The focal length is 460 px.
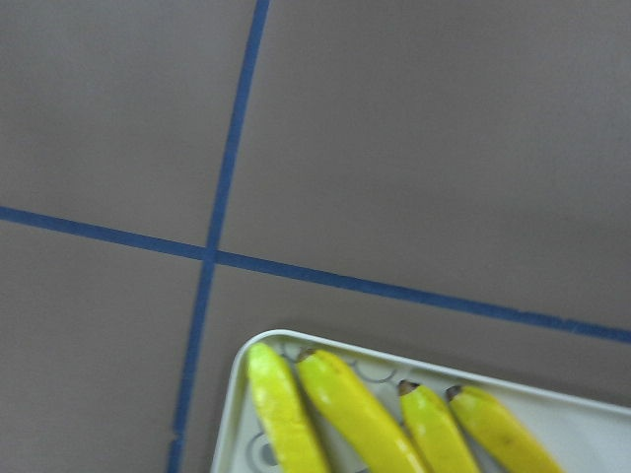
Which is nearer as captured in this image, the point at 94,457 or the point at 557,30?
the point at 94,457

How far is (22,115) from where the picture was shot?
1.177ft

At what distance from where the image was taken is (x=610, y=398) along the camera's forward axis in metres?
0.34

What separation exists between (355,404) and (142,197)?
0.22 m

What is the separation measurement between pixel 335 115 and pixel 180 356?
21.8 centimetres

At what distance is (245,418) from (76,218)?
7.86 inches

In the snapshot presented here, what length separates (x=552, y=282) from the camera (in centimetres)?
34.6

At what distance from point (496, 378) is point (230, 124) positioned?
11.02 inches

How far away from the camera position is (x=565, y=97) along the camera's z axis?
35.7 cm

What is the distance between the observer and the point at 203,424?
0.34 metres

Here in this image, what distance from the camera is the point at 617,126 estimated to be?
1.164ft

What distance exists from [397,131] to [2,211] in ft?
1.02

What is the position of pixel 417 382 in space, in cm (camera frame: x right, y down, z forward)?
(7.3, 10.4, 33.1)

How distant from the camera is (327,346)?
0.34 metres

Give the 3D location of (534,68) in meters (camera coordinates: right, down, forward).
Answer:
(0.172, -0.134, 0.359)

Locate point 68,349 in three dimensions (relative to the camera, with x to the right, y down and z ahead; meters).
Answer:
(-0.186, 0.083, 0.345)

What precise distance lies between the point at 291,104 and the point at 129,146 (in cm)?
13.0

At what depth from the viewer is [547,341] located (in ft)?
1.13

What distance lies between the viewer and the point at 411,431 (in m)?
0.32

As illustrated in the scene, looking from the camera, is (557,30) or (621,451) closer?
(621,451)
